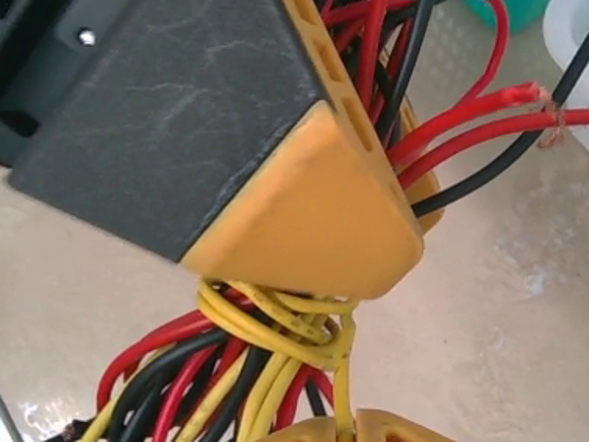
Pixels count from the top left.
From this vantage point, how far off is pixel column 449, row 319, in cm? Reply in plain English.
The range from the camera to pixel column 449, row 319 is 36.9 centimetres.

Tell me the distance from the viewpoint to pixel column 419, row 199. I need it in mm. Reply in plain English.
The depth of pixel column 419, row 199 is 163 millimetres.

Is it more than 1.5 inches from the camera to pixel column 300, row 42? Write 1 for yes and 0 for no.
1

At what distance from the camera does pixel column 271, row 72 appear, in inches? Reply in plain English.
From where the picture was taken, pixel column 271, row 72 is about 3.6 inches away.

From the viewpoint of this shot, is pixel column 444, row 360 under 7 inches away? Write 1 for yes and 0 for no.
0

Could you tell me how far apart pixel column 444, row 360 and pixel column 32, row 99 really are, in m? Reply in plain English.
Measured in 3D, the distance from pixel column 444, row 360 to pixel column 32, row 99 is 0.300 metres.

